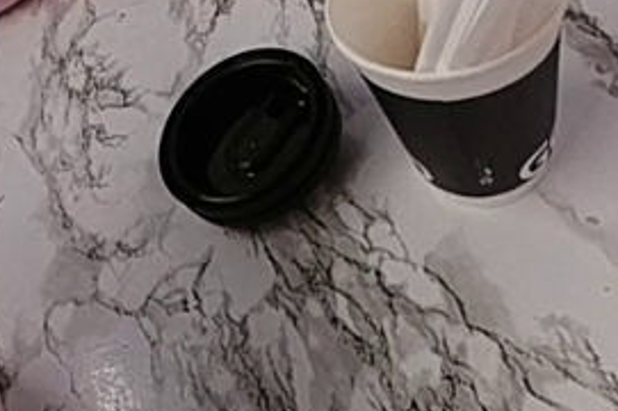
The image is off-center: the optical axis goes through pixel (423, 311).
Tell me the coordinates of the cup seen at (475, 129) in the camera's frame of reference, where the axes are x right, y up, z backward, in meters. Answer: (0.019, 0.067, -0.285)
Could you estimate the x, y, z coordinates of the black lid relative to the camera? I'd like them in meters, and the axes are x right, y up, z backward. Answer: (-0.084, 0.087, -0.375)
